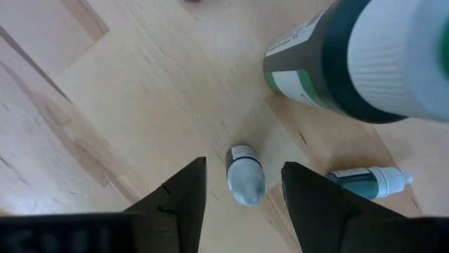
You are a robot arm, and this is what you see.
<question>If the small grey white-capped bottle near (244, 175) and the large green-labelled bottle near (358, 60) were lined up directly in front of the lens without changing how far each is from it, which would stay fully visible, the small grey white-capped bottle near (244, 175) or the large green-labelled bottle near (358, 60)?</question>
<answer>The large green-labelled bottle.</answer>
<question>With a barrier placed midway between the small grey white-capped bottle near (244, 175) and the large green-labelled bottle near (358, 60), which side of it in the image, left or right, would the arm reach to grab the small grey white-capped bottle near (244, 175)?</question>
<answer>Left.</answer>
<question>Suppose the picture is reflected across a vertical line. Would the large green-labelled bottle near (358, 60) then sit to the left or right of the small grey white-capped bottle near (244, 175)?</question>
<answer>Left.</answer>
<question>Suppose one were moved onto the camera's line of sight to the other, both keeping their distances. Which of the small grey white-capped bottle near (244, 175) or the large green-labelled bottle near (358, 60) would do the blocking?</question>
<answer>The large green-labelled bottle.</answer>
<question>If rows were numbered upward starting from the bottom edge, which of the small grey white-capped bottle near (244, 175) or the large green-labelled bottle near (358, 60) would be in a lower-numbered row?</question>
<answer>The small grey white-capped bottle.</answer>
